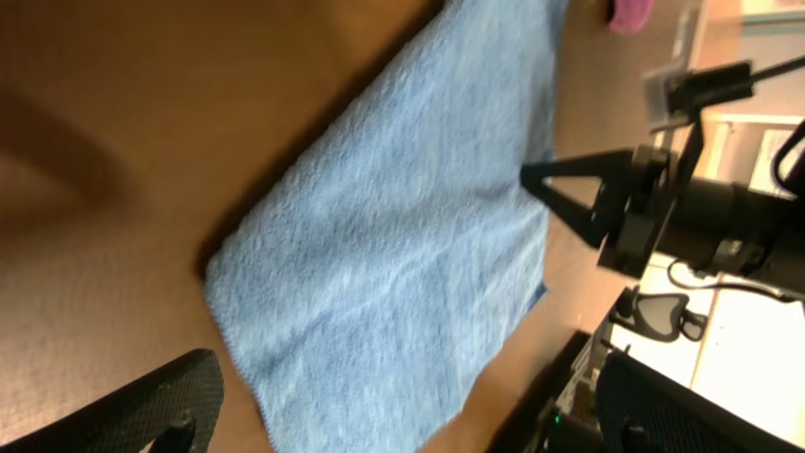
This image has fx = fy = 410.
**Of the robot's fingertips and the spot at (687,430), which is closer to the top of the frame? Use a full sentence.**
The robot's fingertips are closer to the top edge than the spot at (687,430).

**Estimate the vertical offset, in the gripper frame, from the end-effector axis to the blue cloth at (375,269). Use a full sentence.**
The gripper's vertical error to the blue cloth at (375,269), expressed in its own frame, is 37 millimetres down.

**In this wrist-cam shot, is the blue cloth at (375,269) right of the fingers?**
no

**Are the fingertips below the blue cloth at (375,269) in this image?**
Yes.

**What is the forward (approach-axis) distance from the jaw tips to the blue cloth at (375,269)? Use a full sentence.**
Moving straight along its axis, the tool tip reaches the level of the blue cloth at (375,269) after 103 millimetres.

